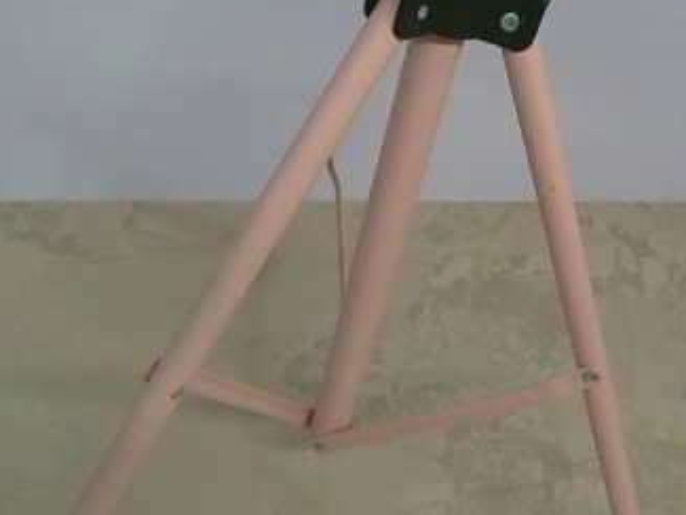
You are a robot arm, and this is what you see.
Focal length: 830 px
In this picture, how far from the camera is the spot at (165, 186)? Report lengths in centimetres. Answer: 59.7cm
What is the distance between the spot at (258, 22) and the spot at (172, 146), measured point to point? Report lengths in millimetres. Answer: 106mm
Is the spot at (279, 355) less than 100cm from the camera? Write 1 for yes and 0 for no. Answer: 1
